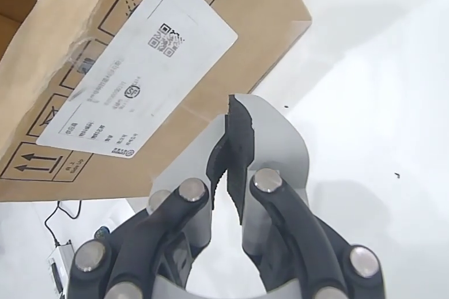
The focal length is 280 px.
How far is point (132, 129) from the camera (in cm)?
19.7
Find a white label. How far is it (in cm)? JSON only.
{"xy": [173, 37], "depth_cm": 16.7}
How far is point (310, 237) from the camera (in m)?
0.069
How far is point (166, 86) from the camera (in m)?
0.189
